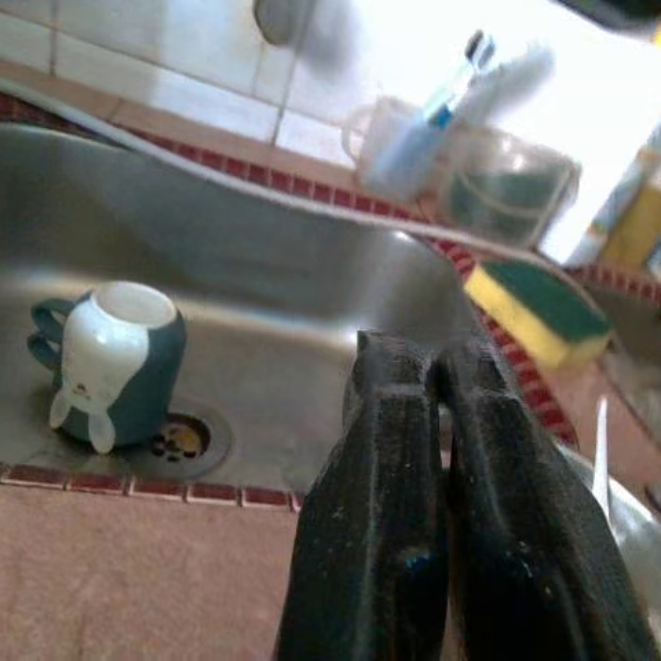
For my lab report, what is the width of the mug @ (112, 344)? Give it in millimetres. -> 89 mm
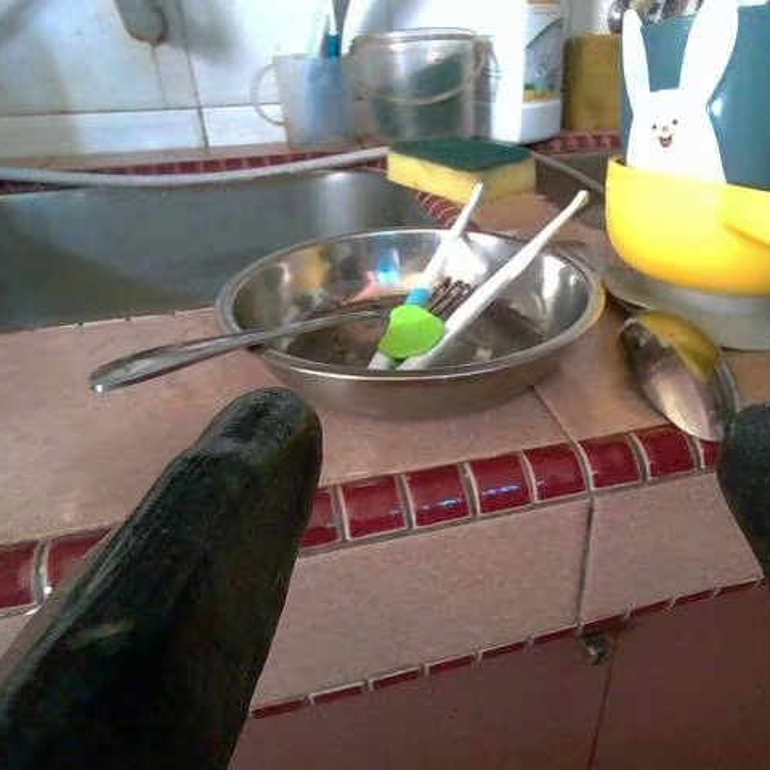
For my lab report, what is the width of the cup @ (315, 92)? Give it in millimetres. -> 78 mm
